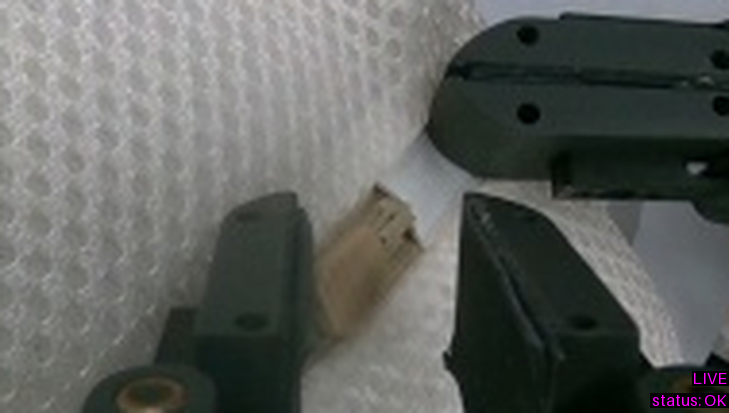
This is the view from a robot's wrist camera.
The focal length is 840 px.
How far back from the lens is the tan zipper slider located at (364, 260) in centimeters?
11.8
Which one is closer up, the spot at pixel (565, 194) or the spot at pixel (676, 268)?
spot at pixel (565, 194)
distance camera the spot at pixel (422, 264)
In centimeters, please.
12.6
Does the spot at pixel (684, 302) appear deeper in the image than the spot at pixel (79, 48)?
yes
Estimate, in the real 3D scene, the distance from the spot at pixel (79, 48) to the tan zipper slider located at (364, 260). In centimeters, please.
4.8
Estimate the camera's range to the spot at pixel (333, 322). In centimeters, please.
11.2
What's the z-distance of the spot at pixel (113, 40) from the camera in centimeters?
9.7
